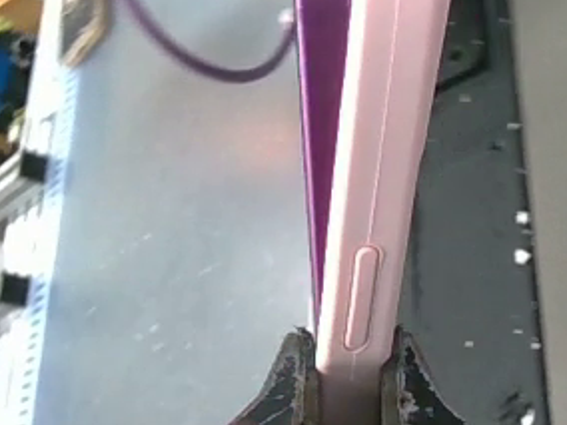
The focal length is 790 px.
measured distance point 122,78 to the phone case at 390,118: 61.4 cm.
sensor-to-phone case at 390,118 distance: 10.1 cm.
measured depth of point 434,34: 9.8 cm.
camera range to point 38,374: 65.3 cm.
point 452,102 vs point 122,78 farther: Point 122,78.
